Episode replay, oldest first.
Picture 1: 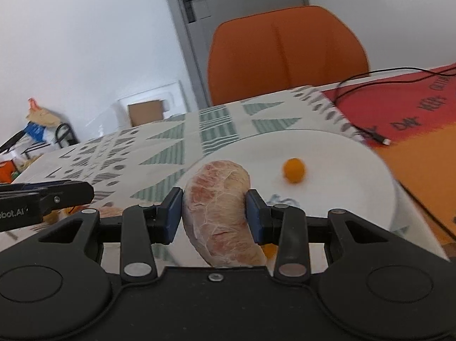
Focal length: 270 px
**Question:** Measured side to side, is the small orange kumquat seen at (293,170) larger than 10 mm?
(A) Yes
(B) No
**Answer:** A

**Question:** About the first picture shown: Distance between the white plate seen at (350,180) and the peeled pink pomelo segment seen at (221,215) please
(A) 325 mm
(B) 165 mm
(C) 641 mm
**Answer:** B

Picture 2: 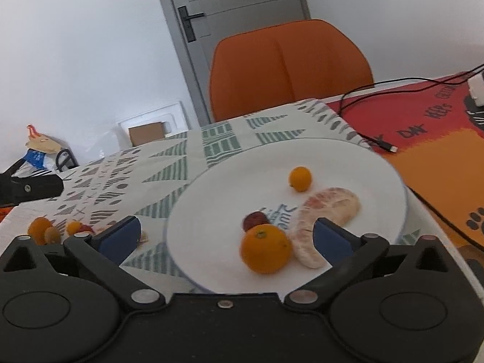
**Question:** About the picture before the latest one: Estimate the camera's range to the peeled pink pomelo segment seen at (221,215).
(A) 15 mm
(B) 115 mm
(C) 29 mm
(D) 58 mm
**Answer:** B

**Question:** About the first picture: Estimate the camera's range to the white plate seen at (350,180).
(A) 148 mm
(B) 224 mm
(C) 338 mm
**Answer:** B

